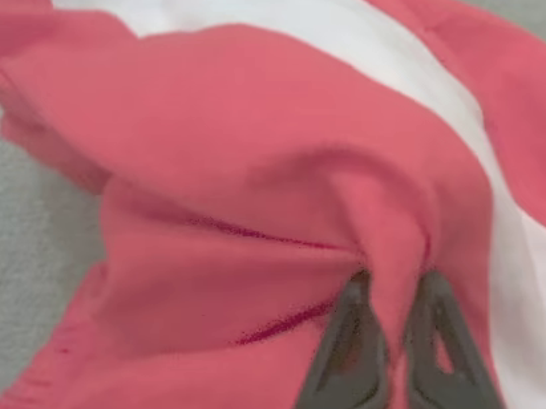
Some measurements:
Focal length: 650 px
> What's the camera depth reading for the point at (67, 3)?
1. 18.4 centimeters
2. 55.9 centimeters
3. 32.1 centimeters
1
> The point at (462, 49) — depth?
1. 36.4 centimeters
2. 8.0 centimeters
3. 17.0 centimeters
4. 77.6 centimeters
3
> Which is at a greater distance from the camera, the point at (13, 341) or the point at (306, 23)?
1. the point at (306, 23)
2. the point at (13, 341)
2
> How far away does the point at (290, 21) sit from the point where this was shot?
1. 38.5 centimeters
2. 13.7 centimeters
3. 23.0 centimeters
2
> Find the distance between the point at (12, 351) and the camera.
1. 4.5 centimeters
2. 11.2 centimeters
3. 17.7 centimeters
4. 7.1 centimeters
3
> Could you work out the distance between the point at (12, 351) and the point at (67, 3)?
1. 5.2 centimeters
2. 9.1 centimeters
2
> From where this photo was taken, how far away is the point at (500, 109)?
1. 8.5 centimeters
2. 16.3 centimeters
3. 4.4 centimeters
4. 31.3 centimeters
2
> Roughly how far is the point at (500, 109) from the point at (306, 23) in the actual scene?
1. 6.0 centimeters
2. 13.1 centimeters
1
